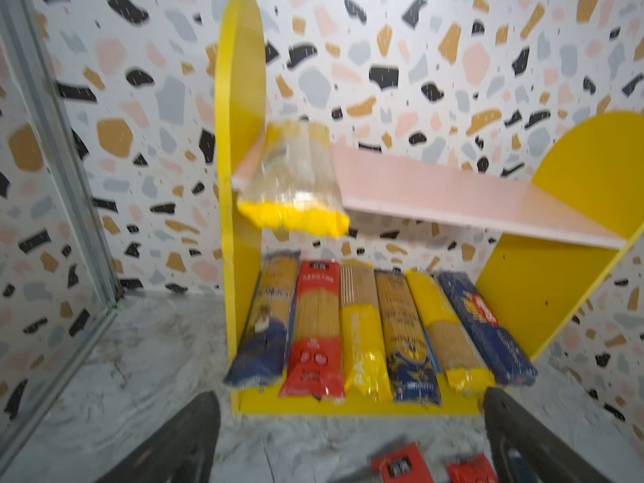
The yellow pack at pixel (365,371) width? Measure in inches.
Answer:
Approx. 2.6 inches.
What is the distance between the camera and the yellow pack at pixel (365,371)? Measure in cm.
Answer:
Approx. 38.8 centimeters.
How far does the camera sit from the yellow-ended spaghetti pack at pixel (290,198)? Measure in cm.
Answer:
Approx. 18.8 centimeters.
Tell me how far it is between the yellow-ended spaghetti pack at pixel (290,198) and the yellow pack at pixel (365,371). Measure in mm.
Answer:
Approx. 283 millimeters.
